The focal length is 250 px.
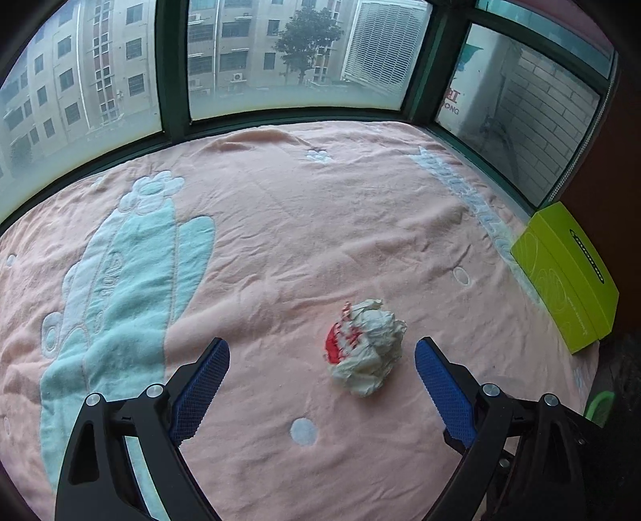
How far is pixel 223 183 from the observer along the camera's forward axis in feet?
0.940

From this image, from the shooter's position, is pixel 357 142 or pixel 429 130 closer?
pixel 357 142

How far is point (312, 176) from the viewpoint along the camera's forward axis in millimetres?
318

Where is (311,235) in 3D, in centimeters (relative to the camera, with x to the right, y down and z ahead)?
(-0.8, -3.9, 25.4)

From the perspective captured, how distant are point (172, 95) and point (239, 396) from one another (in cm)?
45.3

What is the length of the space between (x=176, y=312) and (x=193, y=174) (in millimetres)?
210

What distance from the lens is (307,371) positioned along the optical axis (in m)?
0.174

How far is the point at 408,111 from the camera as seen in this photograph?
557mm

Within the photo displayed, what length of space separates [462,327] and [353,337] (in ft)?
0.453

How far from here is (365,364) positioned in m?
0.143

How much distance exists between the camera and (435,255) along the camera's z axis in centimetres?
26.5

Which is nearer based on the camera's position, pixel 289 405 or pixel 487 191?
pixel 289 405

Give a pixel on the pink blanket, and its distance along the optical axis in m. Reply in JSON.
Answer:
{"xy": [321, 225], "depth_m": 0.264}

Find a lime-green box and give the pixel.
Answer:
[569,277]

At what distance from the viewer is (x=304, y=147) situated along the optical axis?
1.202 feet

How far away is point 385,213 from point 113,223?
34.7 centimetres

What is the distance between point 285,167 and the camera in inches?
12.68

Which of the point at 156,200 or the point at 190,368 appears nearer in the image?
the point at 190,368

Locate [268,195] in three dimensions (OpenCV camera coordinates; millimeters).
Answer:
(-62, -93, 282)
